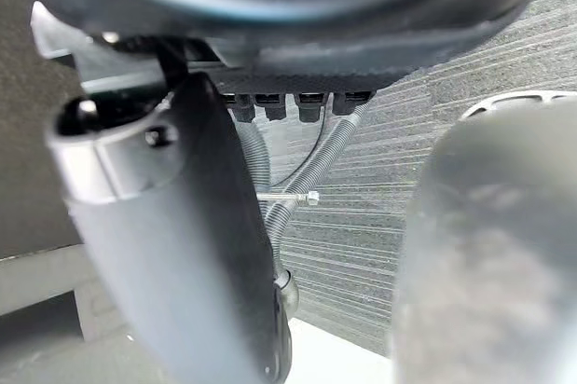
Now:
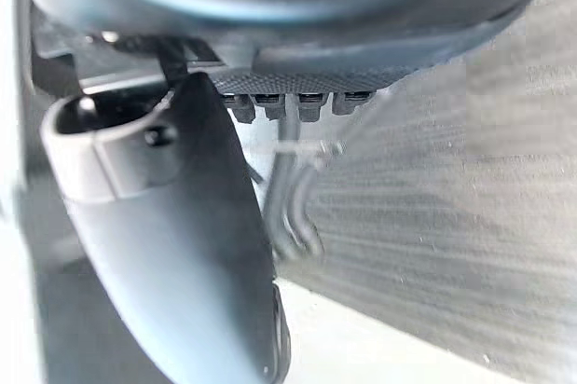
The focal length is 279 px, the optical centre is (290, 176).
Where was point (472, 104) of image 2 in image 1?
[435, 132]
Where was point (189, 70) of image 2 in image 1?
on the gripper
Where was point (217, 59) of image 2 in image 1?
on the gripper
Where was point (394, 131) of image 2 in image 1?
[359, 152]
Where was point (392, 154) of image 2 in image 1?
[357, 175]
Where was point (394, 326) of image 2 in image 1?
[363, 344]
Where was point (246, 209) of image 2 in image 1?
on the gripper
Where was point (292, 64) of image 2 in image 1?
on the gripper
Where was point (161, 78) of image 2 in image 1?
on the gripper
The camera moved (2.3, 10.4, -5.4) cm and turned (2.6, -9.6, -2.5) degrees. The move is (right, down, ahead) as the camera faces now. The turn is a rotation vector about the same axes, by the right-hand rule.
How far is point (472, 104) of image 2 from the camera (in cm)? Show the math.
Same point in image 1: (435, 132)
Lens distortion: small
Without the rotation = (435, 132) rotated by (-2.6, 9.6, 2.5) degrees = (501, 149)
Disparity in y = 149 - 104 = 45 px
Pixels from centre = 149 - 176 = -27 px
Depth = (focal length * move down - pixels from centre * move ahead) / disparity = (279 * 10.4 - (-27) * (-5.4)) / 45 = (2901.6 - 145.8) / 45 = 2755.8 / 45 = 61.2 cm
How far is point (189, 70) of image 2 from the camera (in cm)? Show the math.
Same point in image 1: it moves with the camera, so can't triangulate
Estimated depth ≈ 6.6 cm
